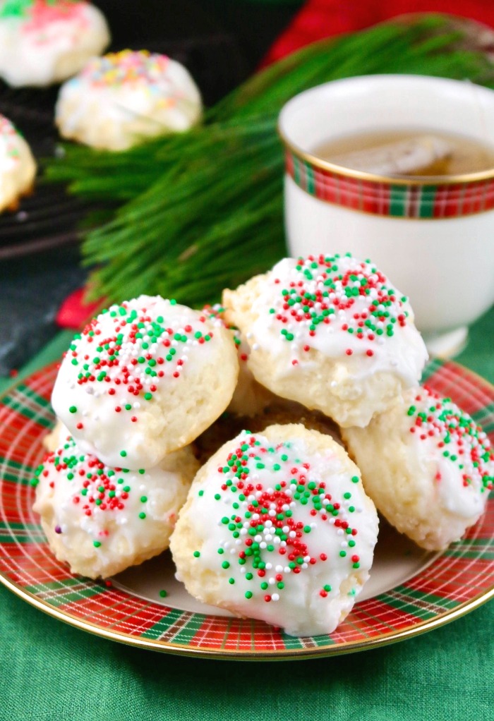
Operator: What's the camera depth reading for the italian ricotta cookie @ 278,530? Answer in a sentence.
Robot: It's roughly 299 mm from the lens.
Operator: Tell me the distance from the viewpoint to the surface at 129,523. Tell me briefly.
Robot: Approximately 317 mm.
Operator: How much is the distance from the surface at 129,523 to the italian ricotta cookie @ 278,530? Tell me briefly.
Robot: Just about 42 mm.
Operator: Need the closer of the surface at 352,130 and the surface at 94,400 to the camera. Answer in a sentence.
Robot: The surface at 94,400 is closest.
